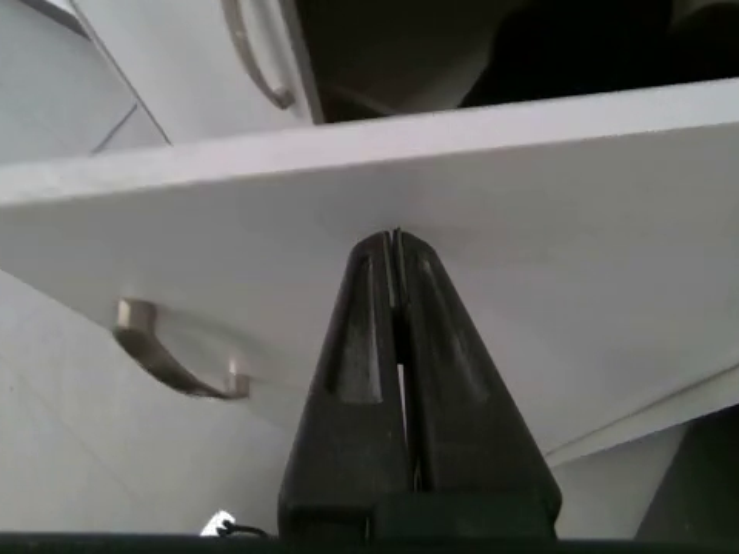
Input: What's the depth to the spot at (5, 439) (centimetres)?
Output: approx. 101.8 cm
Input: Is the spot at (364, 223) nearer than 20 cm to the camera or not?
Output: yes
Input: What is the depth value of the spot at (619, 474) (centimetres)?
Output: approx. 84.7 cm
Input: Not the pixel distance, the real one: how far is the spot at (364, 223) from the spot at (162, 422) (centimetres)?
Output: approx. 100.6 cm
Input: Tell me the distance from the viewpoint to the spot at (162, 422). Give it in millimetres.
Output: approx. 996 mm
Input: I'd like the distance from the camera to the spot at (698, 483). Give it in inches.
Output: approx. 27.9 in
